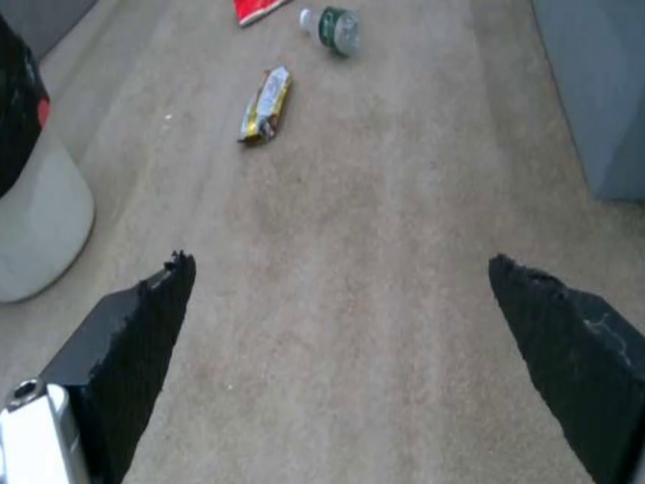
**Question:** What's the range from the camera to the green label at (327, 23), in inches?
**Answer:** The camera sees the green label at (327, 23) at a depth of 27.8 in.

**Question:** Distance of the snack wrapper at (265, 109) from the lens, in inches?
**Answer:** Along the camera's viewing axis, the snack wrapper at (265, 109) is 25.8 in out.

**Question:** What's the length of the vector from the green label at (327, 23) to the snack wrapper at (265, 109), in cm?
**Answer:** The green label at (327, 23) and the snack wrapper at (265, 109) sit about 19.1 cm from each other.

